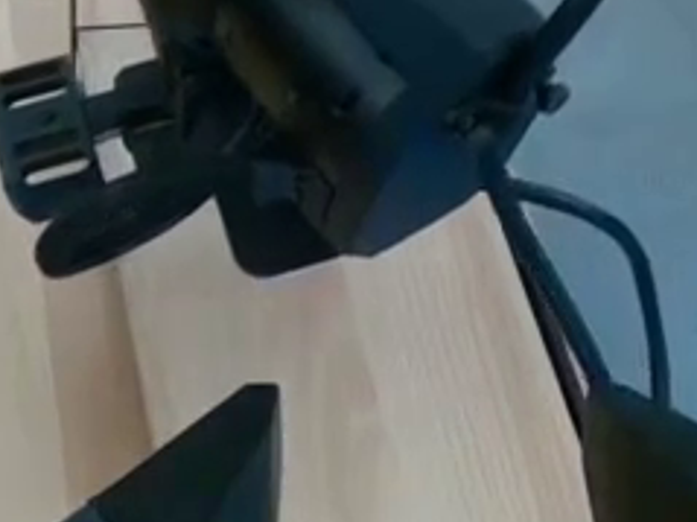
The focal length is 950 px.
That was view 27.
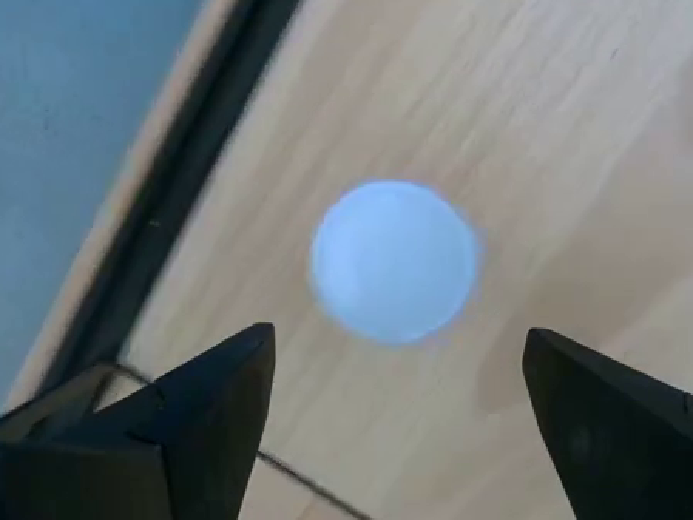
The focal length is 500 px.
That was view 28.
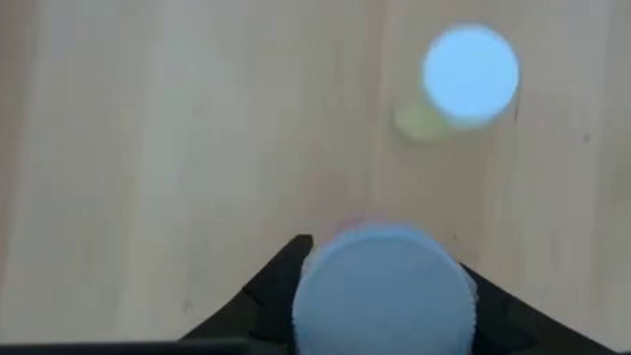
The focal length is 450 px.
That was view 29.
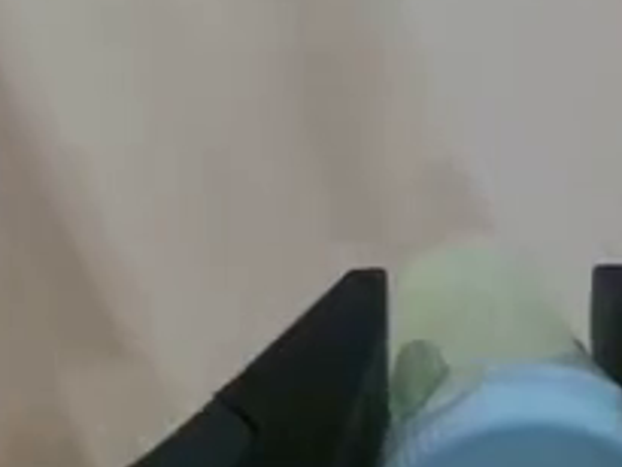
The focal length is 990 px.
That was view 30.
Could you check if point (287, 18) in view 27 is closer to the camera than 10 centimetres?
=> No.
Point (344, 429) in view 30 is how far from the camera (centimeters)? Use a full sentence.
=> From the look of it, point (344, 429) in view 30 is 7.2 centimetres from the camera.
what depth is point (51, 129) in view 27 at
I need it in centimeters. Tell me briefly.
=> Point (51, 129) in view 27 is at a depth of 31.9 centimetres.
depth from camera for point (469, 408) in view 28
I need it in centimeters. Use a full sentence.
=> Point (469, 408) in view 28 lies at roughly 14.8 centimetres from the camera.
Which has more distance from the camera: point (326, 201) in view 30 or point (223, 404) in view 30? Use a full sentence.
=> Of the two, point (223, 404) in view 30 and point (326, 201) in view 30, the farther is point (326, 201) in view 30.
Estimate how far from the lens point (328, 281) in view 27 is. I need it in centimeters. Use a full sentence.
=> From the look of it, point (328, 281) in view 27 is 45.8 centimetres from the camera.
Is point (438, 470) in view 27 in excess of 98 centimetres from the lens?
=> No.
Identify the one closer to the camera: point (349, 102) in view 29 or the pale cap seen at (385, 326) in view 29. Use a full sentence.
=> Depth-wise, of point (349, 102) in view 29 and the pale cap seen at (385, 326) in view 29, the nearer is the pale cap seen at (385, 326) in view 29.
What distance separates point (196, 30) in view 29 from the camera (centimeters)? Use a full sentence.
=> The picture puts point (196, 30) in view 29 at a depth of 18.8 centimetres.
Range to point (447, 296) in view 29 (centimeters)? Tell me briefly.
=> Point (447, 296) in view 29 sits 6.5 centimetres from the camera.
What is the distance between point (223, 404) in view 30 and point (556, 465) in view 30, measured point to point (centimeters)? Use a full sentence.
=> The vector from point (223, 404) in view 30 to point (556, 465) in view 30 has a length of 2.6 centimetres.
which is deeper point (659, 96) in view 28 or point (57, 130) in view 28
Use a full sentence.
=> In terms of distance to the camera, between point (659, 96) in view 28 and point (57, 130) in view 28 the larger belongs to point (57, 130) in view 28.
